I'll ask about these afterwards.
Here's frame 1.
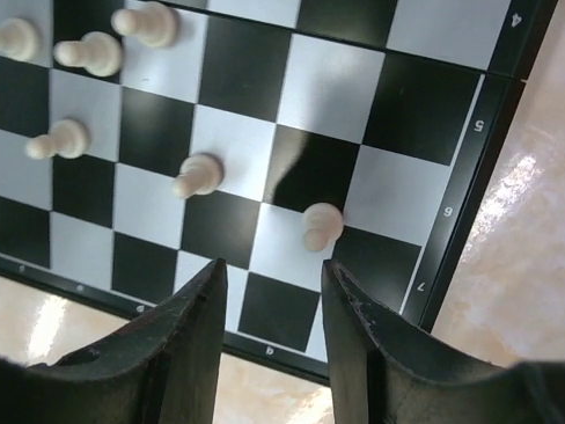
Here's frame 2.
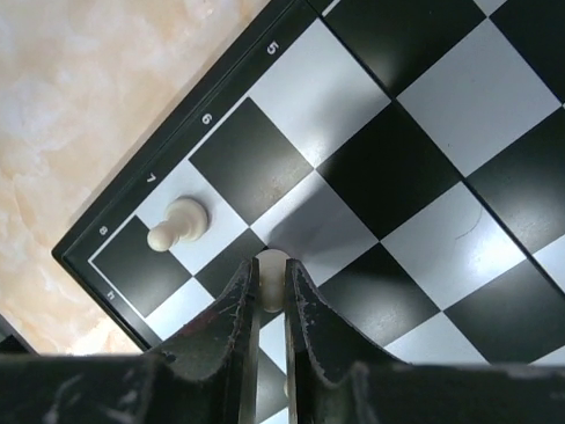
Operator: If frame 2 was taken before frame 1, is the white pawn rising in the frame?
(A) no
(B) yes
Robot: B
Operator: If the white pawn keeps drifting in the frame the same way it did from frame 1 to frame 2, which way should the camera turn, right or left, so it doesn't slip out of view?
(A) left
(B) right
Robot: B
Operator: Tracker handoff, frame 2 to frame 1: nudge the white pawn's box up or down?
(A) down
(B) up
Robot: B
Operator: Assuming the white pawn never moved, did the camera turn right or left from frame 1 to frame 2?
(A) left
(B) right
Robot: A
